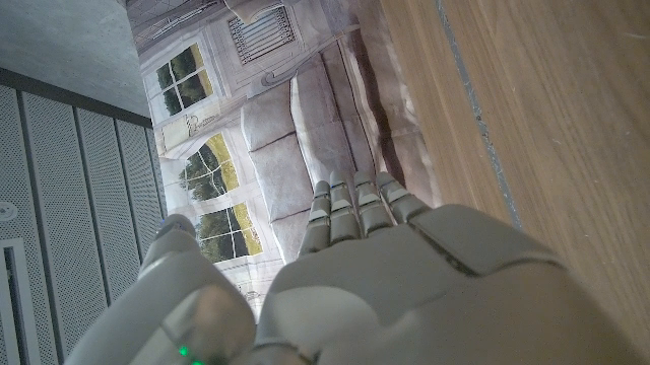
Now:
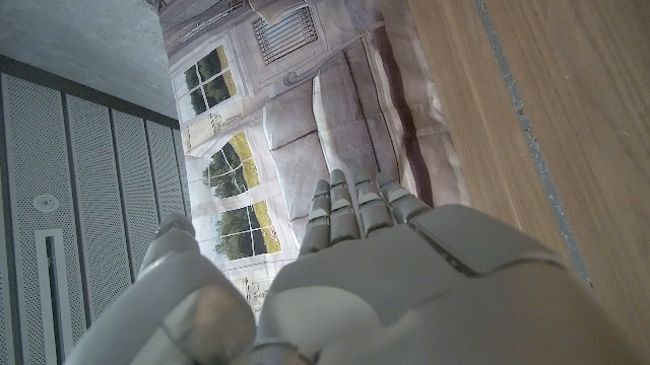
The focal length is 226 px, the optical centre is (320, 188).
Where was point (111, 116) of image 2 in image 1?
[76, 115]
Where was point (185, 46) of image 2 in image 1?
[156, 43]
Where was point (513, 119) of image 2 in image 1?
[473, 124]
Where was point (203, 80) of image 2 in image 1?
[177, 79]
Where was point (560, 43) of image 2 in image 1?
[507, 59]
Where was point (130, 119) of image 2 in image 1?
[98, 118]
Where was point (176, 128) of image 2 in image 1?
[150, 128]
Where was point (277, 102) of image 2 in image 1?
[255, 103]
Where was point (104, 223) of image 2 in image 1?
[71, 231]
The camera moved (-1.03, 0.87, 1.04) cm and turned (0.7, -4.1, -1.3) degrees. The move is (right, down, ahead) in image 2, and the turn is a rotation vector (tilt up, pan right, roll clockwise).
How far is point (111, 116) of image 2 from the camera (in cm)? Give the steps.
Match in image 1: (76, 115)
Lens distortion: small
With the camera's turn undone = (76, 115) rotated by (-0.7, 4.1, 1.3) degrees = (111, 118)
Parallax in y = 118 - 116 = 2 px, too small to triangulate
Estimated depth ≈ 125.0 cm
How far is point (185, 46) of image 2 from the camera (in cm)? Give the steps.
Match in image 1: (156, 43)
Lens distortion: small, but non-square pixels can throw off triangulation
Estimated depth ≈ 82.3 cm
